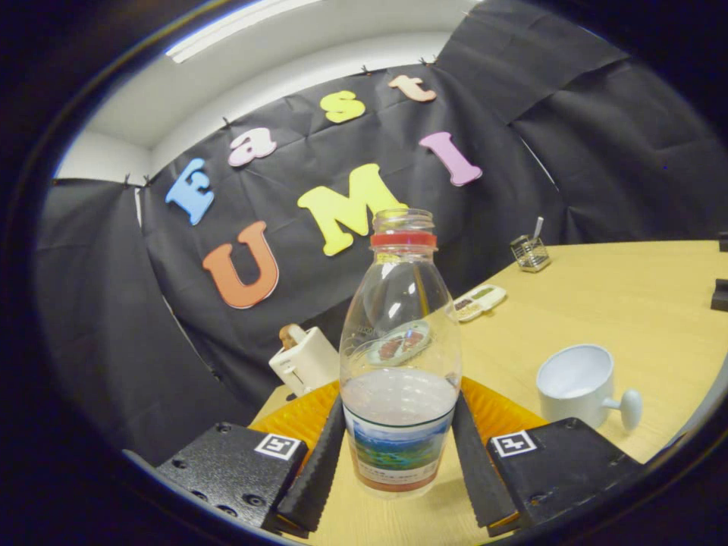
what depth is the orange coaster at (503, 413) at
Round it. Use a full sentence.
The z-distance from the camera to the orange coaster at (503, 413) is 8 cm.
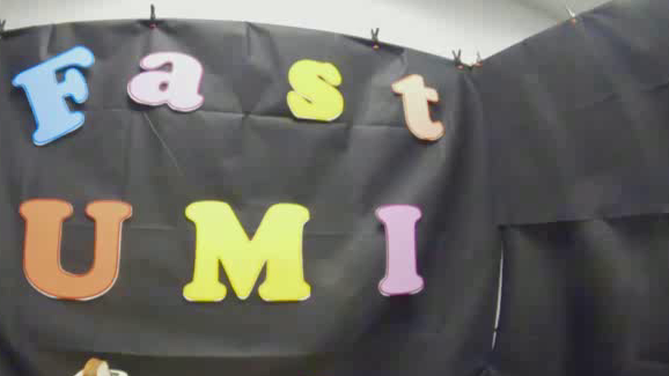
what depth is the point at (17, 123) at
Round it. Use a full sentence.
The z-distance from the camera to the point at (17, 123) is 83 cm.
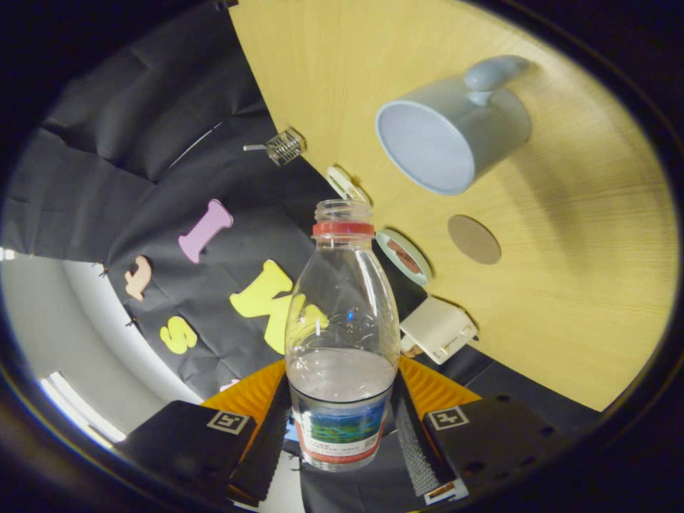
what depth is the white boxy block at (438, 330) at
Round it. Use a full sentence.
The z-distance from the camera to the white boxy block at (438, 330) is 53 cm.
